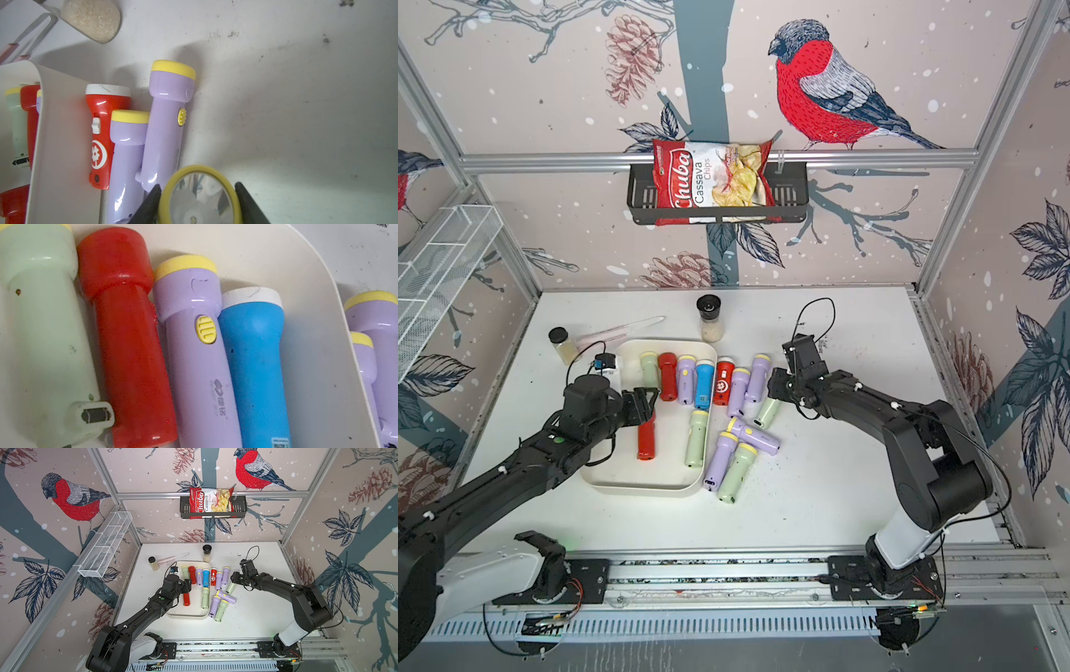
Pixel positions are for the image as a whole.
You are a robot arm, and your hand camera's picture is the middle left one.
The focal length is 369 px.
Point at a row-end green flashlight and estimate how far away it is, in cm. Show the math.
Pixel: (46, 333)
Edges: (14, 334), (83, 318)
Size in pixels = sqrt((83 - 14)**2 + (334 - 318)**2) = 71 px
True size ~ 3.6 cm
Distance = focal length * true size / size in pixels = 369 * 3.6 / 71 = 18.7 cm
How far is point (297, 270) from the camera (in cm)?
25.2
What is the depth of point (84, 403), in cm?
17.7
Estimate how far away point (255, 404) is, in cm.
22.8
